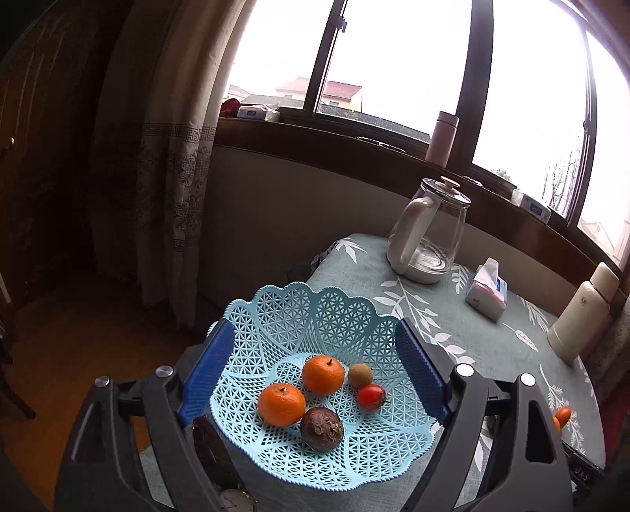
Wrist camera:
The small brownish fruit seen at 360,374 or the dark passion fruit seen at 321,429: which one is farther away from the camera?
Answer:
the small brownish fruit
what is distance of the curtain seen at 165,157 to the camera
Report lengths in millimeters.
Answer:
approximately 741mm
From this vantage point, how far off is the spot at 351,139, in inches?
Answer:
approximately 24.6in
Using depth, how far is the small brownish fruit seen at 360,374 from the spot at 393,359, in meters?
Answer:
approximately 0.047m
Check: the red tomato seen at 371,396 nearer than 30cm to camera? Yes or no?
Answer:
yes
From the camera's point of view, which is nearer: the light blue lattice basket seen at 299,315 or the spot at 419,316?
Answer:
the light blue lattice basket seen at 299,315
